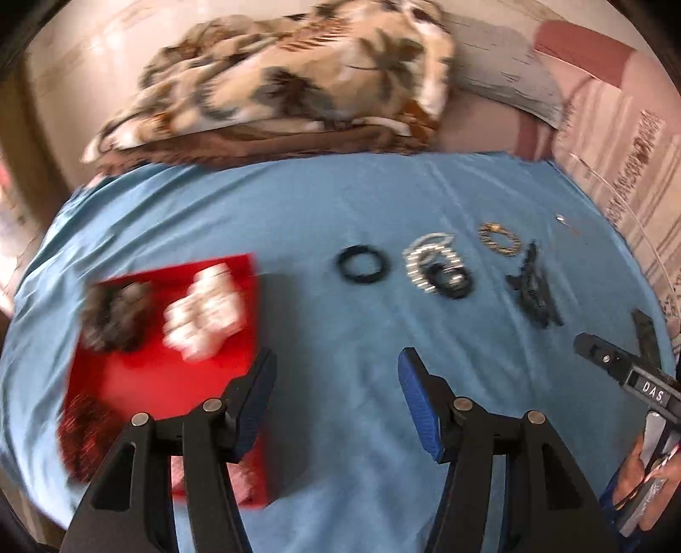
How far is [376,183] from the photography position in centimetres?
39.0

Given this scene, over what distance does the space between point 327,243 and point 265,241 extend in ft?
0.25

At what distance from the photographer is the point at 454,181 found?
40.4 cm

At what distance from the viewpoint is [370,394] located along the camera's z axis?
0.672 ft

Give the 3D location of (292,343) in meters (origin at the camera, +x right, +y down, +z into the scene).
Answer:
(-0.043, 0.053, 0.234)

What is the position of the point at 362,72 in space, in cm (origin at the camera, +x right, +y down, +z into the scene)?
(4.1, -36.8, 33.9)

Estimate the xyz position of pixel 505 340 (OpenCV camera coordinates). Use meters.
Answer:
(0.174, 0.057, 0.230)

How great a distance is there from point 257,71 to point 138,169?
32.8 centimetres

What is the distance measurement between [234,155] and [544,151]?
801 mm

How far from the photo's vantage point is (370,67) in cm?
33.5

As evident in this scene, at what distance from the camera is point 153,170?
41.5 centimetres

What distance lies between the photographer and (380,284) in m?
0.28

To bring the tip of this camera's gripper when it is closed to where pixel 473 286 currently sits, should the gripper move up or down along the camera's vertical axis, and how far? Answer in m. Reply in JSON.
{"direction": "up", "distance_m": 0.033}

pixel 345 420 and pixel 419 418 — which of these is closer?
pixel 419 418

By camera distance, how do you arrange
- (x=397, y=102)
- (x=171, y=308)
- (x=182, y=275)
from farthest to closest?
1. (x=397, y=102)
2. (x=182, y=275)
3. (x=171, y=308)

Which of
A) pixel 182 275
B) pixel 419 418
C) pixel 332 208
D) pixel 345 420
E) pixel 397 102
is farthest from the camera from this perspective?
pixel 397 102

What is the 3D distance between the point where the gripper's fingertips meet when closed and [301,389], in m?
0.10

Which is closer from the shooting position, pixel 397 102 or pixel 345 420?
pixel 345 420

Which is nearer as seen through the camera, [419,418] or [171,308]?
[419,418]

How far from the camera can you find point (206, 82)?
0.35m

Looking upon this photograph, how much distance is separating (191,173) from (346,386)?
18.65 inches

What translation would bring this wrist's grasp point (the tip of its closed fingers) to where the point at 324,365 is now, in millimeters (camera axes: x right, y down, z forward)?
(-12, 35, 91)

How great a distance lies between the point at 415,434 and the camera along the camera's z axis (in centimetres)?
18.0

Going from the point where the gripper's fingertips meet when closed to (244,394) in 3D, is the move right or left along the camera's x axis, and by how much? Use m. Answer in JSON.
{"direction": "left", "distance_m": 0.035}

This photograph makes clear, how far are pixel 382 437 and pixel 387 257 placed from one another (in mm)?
192

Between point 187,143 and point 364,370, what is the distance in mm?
540

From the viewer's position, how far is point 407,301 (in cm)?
26.1
